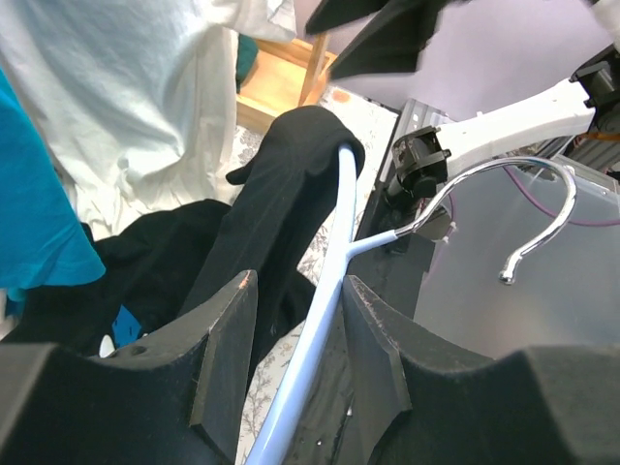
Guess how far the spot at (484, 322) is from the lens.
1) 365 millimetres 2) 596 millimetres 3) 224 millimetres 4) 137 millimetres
2) 596 millimetres
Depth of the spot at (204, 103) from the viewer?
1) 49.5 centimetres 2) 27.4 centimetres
1) 49.5 centimetres
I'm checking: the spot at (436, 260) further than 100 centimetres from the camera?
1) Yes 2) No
2) No
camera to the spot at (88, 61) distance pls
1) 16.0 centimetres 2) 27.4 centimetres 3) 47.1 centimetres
3) 47.1 centimetres
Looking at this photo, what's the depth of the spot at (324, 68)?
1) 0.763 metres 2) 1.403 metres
1) 0.763 metres
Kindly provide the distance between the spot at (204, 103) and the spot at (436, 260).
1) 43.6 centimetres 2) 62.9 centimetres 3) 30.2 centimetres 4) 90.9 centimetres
1) 43.6 centimetres
